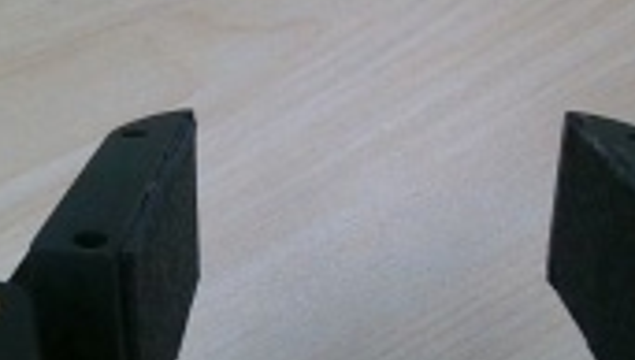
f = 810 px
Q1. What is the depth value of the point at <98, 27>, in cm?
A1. 19.4cm

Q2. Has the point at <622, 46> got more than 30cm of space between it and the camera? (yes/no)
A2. No

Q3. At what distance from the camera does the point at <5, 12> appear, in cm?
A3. 19.8cm

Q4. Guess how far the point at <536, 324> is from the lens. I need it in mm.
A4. 149mm

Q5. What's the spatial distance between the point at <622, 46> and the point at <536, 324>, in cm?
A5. 7.2cm

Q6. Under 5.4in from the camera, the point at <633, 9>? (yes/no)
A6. No

